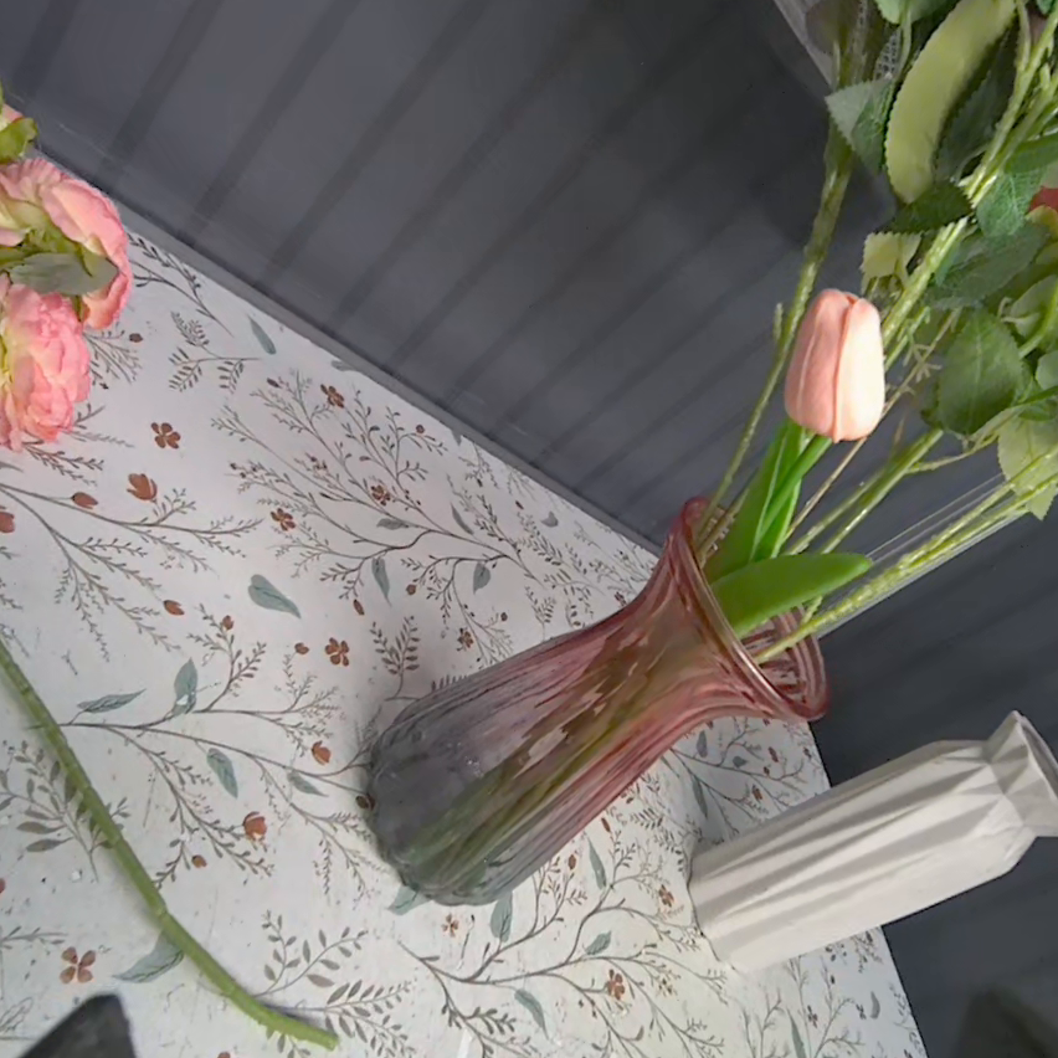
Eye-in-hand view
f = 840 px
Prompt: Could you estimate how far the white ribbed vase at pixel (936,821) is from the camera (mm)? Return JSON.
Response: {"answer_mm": 494}

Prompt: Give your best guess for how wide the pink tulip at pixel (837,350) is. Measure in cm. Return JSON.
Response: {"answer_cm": 3.1}

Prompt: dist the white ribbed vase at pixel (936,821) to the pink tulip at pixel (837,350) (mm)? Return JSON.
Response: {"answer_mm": 333}

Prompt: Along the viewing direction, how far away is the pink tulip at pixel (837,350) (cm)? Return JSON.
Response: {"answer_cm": 27.3}

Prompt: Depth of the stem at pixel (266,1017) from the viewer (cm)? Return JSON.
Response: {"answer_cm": 31.2}

